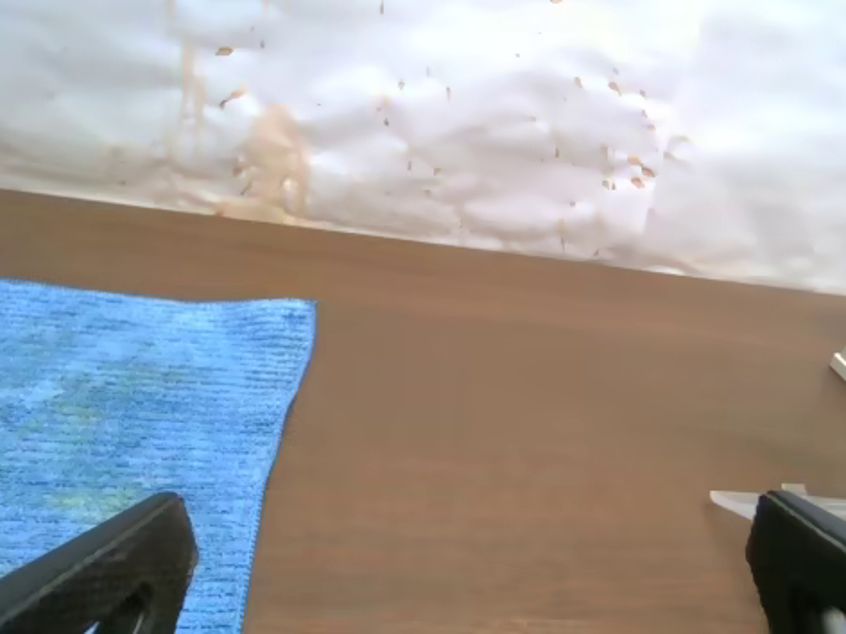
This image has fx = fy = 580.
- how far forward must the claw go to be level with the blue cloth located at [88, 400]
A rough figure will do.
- Around 0.20 m to go.
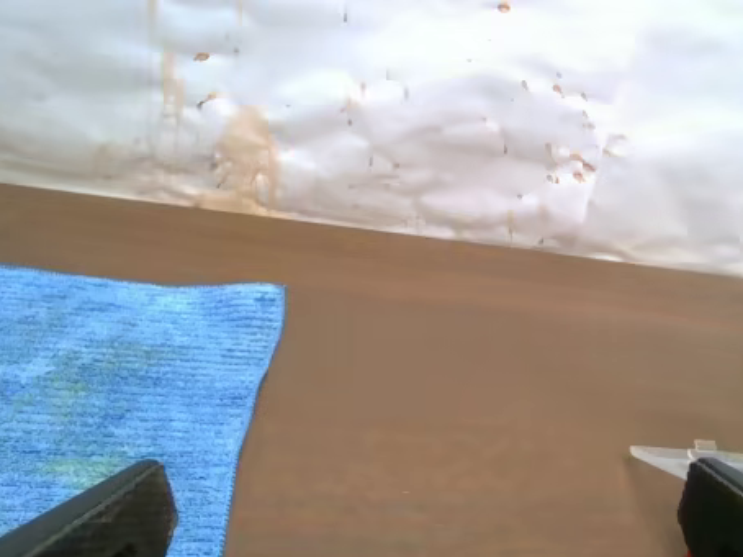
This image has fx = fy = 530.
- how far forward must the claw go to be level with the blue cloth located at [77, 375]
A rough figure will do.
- Around 0.20 m to go.
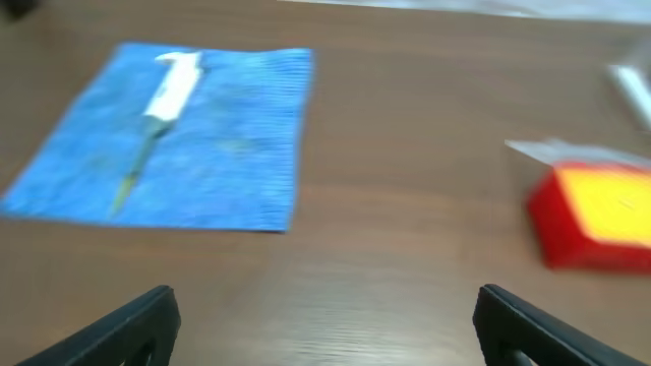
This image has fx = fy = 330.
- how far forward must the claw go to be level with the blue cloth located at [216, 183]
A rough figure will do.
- Around 0.25 m to go.
